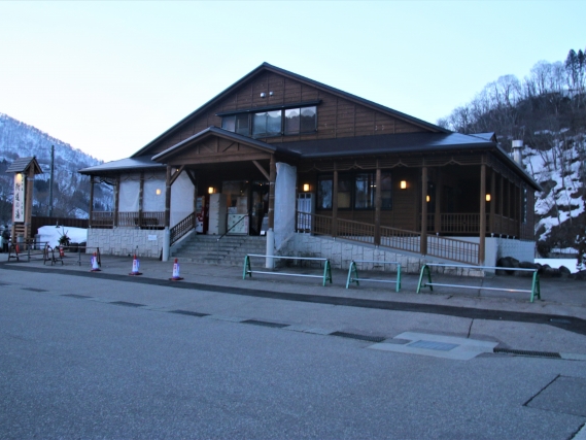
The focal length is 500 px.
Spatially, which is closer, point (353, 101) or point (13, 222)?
point (353, 101)

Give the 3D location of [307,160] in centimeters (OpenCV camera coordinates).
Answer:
(58, -241, 2028)

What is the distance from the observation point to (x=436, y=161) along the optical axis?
18.1m

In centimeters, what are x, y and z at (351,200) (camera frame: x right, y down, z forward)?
(253, -85, 2177)

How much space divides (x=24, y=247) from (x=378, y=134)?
65.6ft

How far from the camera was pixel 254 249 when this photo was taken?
20494mm

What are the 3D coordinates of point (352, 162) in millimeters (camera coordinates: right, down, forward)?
(2315, -2243, 19562)

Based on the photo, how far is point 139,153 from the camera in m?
27.7

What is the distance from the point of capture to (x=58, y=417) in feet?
14.3

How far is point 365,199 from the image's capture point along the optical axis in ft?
70.8

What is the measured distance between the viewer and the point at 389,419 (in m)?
4.62

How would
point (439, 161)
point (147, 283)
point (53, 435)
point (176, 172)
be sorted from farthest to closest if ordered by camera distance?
point (176, 172), point (439, 161), point (147, 283), point (53, 435)

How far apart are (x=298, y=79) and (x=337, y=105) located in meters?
2.37

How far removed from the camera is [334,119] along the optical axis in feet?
74.4

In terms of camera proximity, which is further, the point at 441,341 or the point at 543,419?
the point at 441,341

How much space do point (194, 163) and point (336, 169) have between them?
19.7 feet

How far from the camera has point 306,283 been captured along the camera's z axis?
1537 centimetres

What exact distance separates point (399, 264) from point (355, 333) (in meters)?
5.07

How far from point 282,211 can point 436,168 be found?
6.47 m

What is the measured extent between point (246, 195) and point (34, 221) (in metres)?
18.4

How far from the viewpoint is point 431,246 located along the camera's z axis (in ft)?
61.6

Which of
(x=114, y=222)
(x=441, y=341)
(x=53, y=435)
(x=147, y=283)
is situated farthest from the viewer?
(x=114, y=222)

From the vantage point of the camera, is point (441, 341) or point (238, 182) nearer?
point (441, 341)
